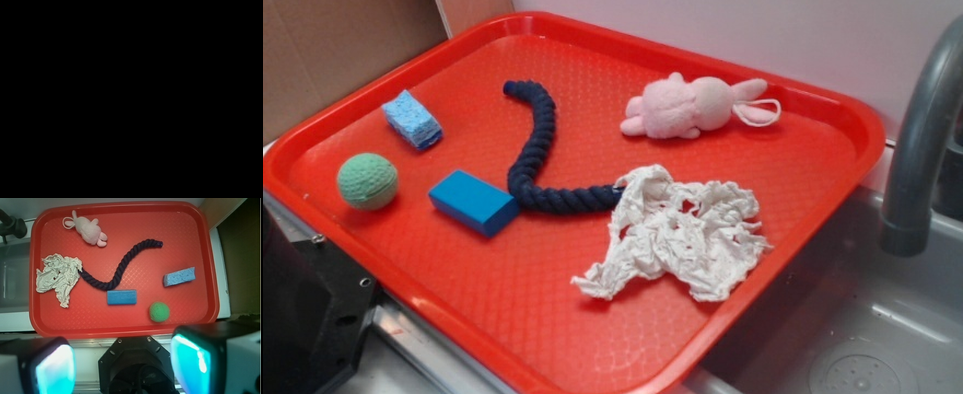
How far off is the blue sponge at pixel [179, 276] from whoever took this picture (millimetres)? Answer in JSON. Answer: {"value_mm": 281}
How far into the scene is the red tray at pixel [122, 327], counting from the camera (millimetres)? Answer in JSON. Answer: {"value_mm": 287}
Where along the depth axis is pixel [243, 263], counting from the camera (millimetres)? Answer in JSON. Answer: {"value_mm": 260}
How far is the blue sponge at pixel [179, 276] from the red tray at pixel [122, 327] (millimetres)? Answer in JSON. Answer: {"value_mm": 161}
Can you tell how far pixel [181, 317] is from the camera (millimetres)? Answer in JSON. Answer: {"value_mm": 293}
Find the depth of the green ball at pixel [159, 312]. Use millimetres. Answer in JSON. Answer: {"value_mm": 259}
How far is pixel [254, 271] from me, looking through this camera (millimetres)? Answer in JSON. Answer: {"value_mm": 236}
